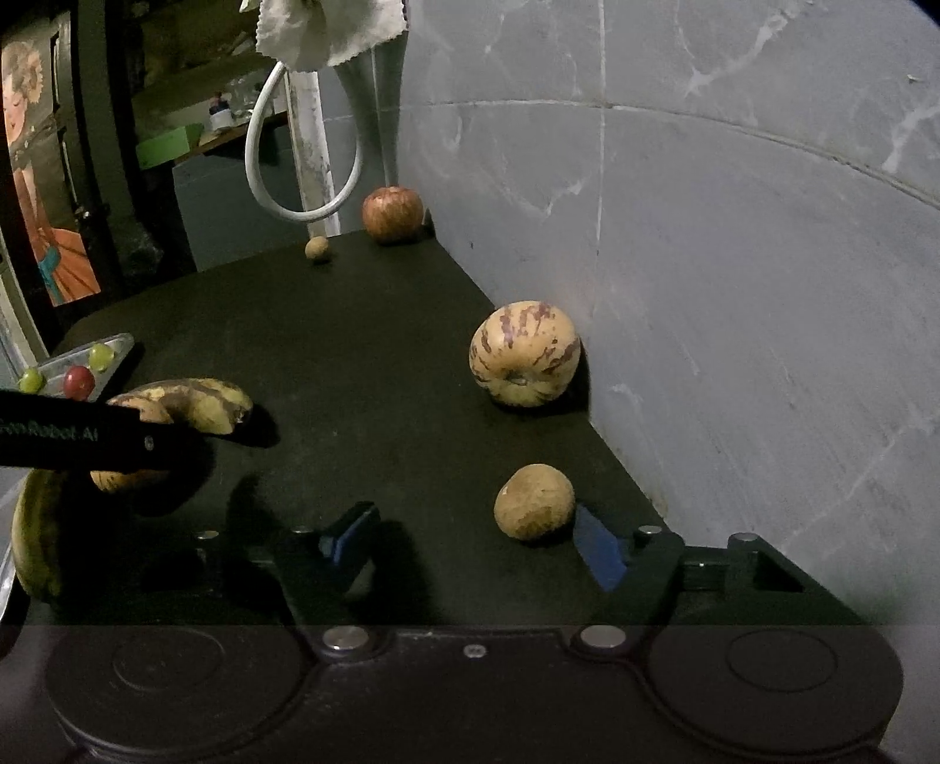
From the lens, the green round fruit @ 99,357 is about 28 centimeters away.
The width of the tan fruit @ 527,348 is 5 centimeters.
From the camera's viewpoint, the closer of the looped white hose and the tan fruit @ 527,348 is the tan fruit.
